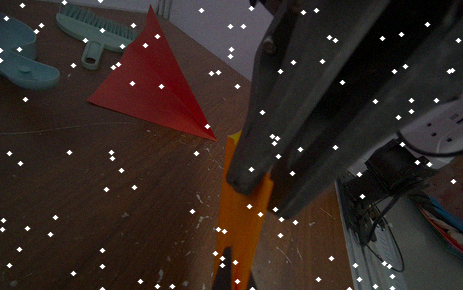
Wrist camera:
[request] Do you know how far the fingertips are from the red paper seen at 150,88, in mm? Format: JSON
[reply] {"result_mm": 296}
